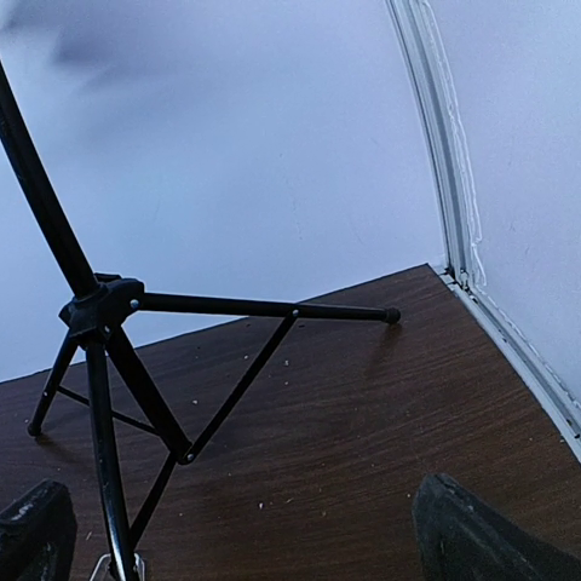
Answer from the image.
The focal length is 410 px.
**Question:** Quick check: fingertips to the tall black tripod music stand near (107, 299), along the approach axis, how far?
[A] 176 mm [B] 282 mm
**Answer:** A

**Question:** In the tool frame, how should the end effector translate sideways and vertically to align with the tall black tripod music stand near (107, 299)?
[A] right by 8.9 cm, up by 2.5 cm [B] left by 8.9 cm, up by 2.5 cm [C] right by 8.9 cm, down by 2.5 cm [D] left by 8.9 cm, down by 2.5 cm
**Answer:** D

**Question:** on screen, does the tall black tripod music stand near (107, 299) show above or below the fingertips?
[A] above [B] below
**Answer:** A

